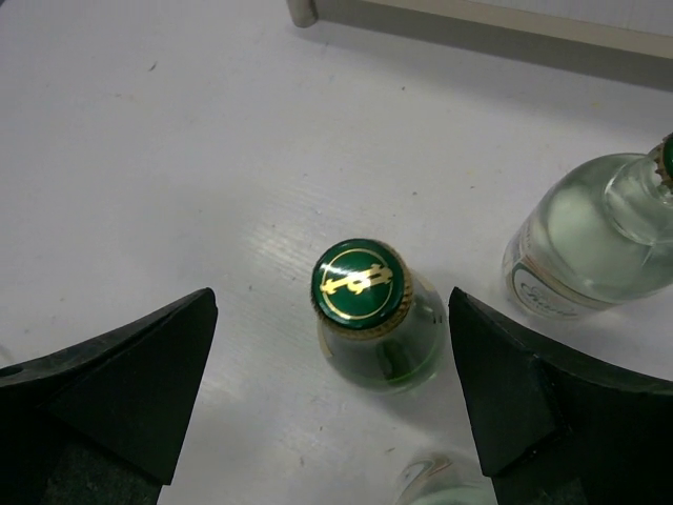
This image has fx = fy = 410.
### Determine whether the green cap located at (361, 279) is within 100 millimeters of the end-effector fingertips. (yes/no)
Yes.

